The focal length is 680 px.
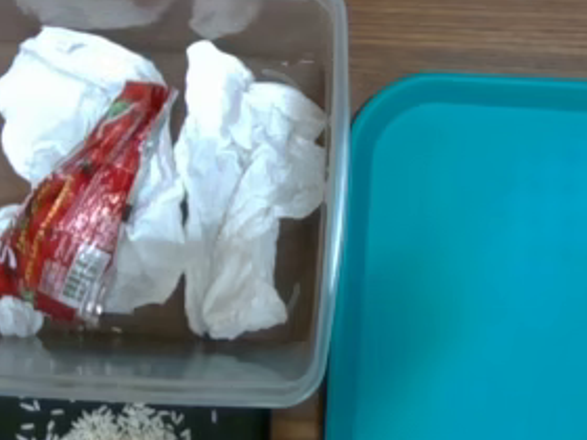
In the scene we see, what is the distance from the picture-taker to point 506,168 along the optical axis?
0.371 m

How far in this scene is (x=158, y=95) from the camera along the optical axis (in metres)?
0.359

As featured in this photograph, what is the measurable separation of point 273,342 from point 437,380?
0.093m

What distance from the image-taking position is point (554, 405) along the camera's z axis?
1.190ft

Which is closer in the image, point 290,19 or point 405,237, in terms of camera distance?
point 290,19

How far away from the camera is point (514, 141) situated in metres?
0.371

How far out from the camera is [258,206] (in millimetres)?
365

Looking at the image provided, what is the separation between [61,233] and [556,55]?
0.921 ft

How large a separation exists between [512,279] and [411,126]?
10.2 cm

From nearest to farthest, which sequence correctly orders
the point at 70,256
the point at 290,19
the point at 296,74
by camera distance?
the point at 290,19 → the point at 70,256 → the point at 296,74

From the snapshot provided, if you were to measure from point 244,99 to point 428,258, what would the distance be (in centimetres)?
13.2

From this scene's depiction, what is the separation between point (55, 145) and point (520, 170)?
253 millimetres

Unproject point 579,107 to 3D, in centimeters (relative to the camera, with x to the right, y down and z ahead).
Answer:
(15.8, -6.2, 36.5)

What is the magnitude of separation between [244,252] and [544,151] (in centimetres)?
17.3

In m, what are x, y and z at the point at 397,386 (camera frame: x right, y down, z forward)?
(0.058, 0.093, 0.372)

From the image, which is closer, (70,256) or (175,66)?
(70,256)

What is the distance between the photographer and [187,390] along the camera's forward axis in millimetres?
295

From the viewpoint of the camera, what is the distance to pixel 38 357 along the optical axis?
13.54 inches

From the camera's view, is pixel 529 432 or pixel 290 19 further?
pixel 529 432

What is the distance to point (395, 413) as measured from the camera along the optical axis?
372 millimetres

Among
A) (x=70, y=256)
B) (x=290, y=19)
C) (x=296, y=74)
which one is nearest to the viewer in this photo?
(x=290, y=19)

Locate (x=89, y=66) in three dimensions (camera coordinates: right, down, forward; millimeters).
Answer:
(-106, -80, 372)

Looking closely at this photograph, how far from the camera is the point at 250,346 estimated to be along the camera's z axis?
1.233 ft
